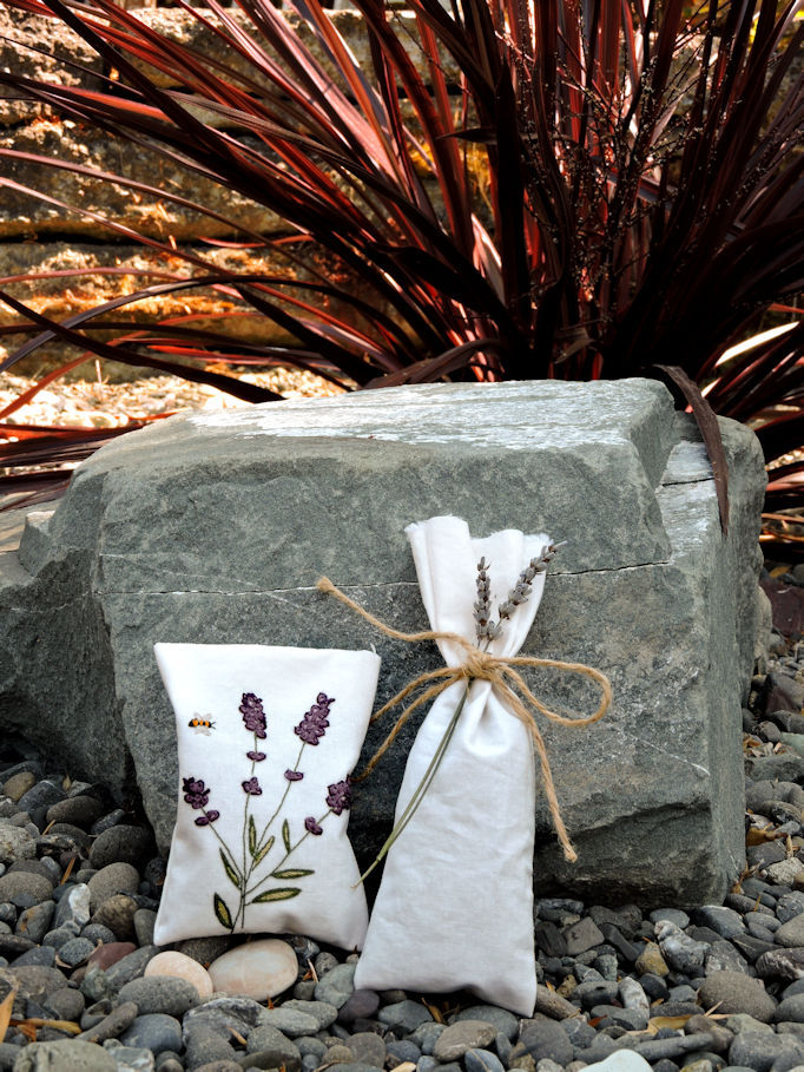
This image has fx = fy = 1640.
> Tell me the width of the dried lavender sprig near (483, 605) in the real world. In inches, please. Answer in a sentence.
A gripper closing on the dried lavender sprig near (483, 605) needs an opening of about 0.3 inches.
> What does the rounded gray stone near (737, 995) measure lengthwise in inches? Answer in a sentence.
The longest measurement of the rounded gray stone near (737, 995) is around 1.3 inches.
> How wide is the twine knot near (500, 683), so I know how far to open the claw in inches? Answer in a sentence.
The true width of the twine knot near (500, 683) is 5.0 inches.
> The white linen pouch near (465, 801) length in inches? Answer in a sentence.
Taking its longest dimension, the white linen pouch near (465, 801) measures about 7.6 inches.
